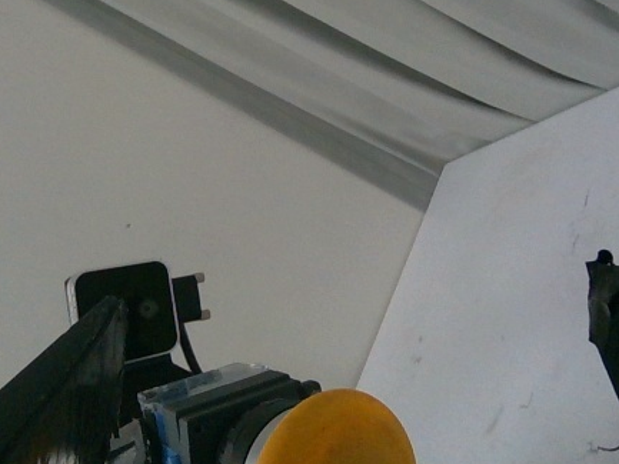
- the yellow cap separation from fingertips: 2.7 cm
